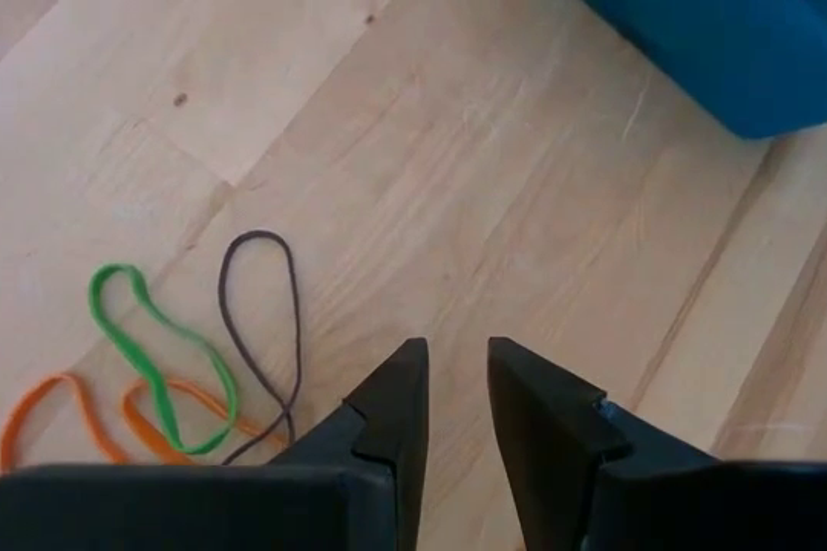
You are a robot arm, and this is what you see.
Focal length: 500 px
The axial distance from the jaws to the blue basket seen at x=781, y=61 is 11.6cm.
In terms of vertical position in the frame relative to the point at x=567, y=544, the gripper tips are further up.
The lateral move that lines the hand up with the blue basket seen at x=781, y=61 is 13.7cm right.
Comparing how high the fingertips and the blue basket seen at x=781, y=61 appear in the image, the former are lower.
